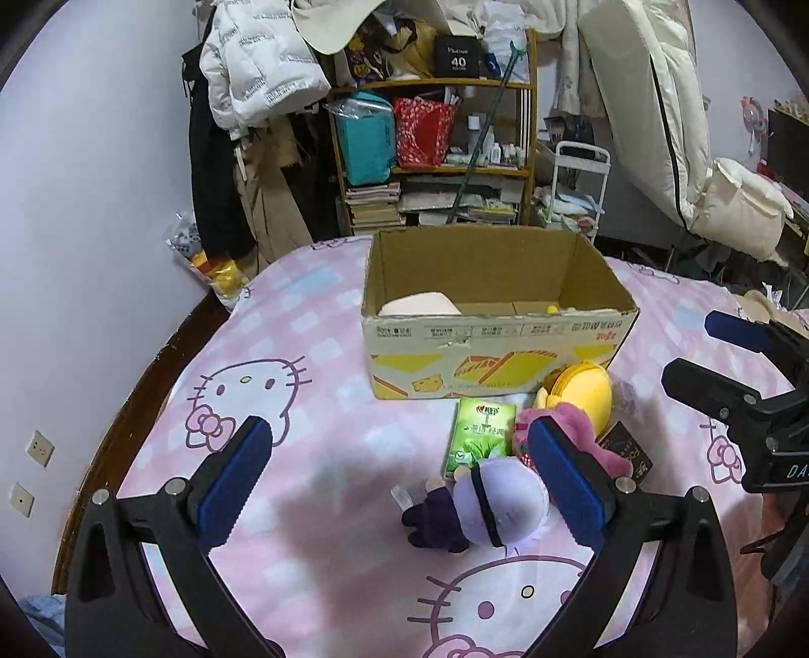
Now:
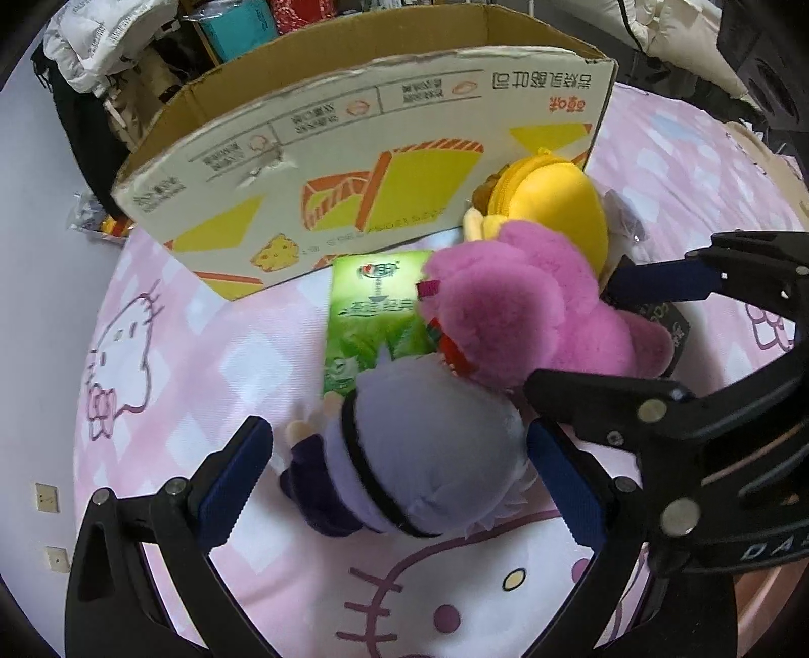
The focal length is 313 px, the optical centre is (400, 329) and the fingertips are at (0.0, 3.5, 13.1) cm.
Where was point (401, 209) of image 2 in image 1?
[504, 379]
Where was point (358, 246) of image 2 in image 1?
[473, 392]
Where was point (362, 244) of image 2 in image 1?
[476, 391]
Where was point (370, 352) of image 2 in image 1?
[479, 451]
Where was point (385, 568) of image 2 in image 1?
[450, 577]
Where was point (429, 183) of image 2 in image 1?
[524, 369]
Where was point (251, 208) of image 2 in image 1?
[434, 358]
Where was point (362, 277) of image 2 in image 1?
[478, 412]
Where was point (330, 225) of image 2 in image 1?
[466, 378]
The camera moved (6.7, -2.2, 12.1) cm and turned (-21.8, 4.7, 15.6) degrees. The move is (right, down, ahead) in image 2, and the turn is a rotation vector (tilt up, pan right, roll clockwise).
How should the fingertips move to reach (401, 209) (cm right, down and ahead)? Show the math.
Same point in image 1: (504, 379)
Lens distortion: too large to triangulate
Depth by eye ≈ 15.3 cm
Right of the camera ≈ 0.1 cm
Down from the camera ≈ -6.2 cm
Offset = (right, down, depth) - fingertips = (0.1, -6.2, 15.3) - (0.0, 3.5, 13.1) = (0.1, -9.7, 2.2) cm
Between the fingers? no
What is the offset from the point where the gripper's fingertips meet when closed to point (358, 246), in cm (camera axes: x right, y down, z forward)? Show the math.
Same point in image 1: (473, 392)
Lens distortion: small
Corrected for the turn = (473, 392) rotated by (21.8, -4.7, -15.6) degrees = (445, 254)
Parallax in x = 445 - 358 = 87 px
Pixels from centre = 445 - 400 = 45 px
Depth = (focal length * move right - pixels from centre * move ahead) / parallax = (313 * 6.7 - 45 * 12.1) / 87 = (2097.1 - 544.5) / 87 = 1552.6 / 87 = 17.8 cm
Right of the camera ≈ -2.4 cm
Down from the camera ≈ -4.9 cm
Offset = (right, down, depth) - fingertips = (-2.4, -4.9, 17.8) - (0.0, 3.5, 13.1) = (-2.4, -8.4, 4.7) cm
Between the fingers? no
